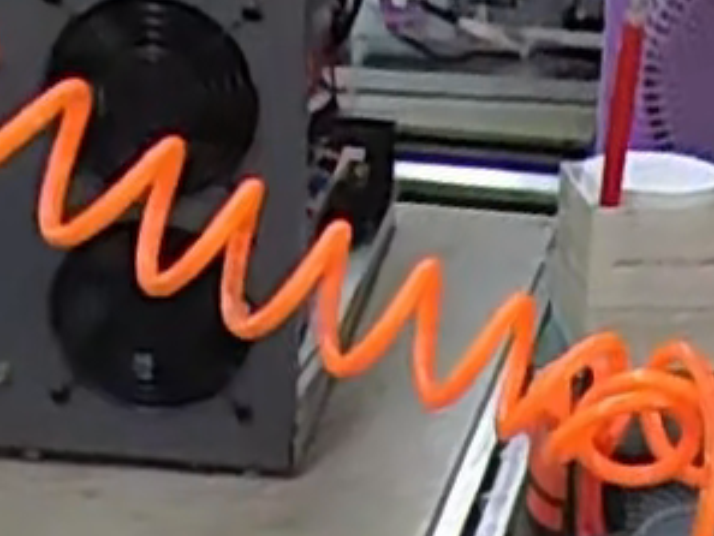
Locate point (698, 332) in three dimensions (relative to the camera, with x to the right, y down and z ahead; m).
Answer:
(0.219, 0.042, 1.016)

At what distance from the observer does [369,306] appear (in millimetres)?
1264

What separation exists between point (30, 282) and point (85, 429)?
89 mm

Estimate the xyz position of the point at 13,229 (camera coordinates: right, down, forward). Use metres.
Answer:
(-0.176, -0.020, 0.863)

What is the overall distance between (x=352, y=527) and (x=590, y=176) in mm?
282

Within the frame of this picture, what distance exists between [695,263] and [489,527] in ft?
0.741

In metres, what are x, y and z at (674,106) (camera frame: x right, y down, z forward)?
(0.216, -0.111, 1.081)

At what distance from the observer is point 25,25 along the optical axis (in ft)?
2.644

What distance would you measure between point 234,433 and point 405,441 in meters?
0.108

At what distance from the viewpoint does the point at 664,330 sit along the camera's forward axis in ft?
3.277

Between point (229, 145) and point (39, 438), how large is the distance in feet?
0.726

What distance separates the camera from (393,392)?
97.0 centimetres

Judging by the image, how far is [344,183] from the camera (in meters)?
1.218

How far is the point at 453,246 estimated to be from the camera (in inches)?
51.44

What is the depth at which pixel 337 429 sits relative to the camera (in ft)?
3.128

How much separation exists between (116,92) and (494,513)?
30.7cm

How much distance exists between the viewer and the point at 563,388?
2.089ft

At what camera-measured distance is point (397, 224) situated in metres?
1.290
